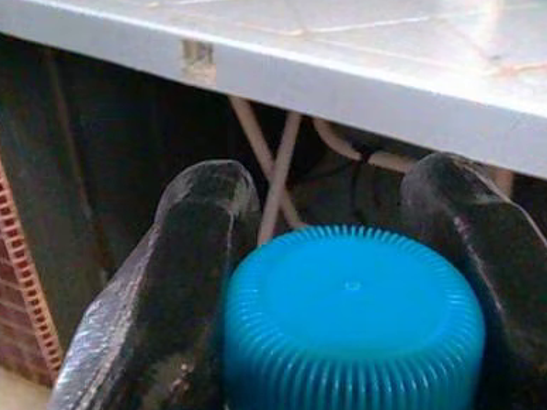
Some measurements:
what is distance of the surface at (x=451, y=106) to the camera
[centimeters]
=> 32.5 centimetres.
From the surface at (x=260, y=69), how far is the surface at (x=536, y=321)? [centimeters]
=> 34.3 centimetres.
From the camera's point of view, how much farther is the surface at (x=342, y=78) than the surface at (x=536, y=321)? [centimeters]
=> 29.3 centimetres.
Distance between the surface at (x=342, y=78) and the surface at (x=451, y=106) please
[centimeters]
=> 7.0 centimetres.
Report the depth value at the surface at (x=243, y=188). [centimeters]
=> 8.7 centimetres.
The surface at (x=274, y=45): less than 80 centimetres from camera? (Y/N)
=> Y.
